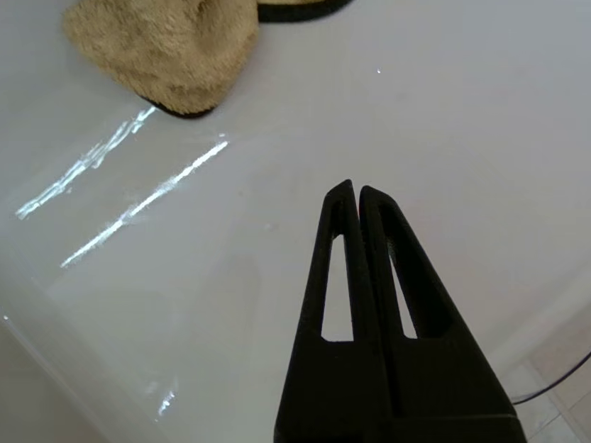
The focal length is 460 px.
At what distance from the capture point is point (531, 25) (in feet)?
0.749

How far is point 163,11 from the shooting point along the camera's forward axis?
0.173 meters

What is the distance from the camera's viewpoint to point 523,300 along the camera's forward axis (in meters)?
0.243

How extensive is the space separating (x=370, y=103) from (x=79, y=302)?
0.180 metres

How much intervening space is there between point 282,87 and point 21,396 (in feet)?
0.626

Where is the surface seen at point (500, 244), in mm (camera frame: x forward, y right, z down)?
(240, 111, 13)

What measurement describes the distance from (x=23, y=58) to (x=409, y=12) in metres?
0.191

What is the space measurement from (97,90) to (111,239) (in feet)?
0.242

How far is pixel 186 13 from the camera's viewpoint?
182 mm

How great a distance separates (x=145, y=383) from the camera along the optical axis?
9.66 inches

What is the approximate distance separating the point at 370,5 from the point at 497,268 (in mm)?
154

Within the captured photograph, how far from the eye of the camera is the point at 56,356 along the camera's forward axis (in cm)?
24.1

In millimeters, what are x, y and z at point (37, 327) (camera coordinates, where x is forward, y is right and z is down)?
(239, -129, 54)

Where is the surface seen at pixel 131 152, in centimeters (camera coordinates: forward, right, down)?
(23.2, -8.1, -3.4)

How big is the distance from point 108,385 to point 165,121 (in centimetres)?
14.0

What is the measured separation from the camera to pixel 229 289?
9.45 inches

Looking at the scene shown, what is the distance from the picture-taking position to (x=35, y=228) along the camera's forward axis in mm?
235

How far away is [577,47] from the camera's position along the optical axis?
0.753ft
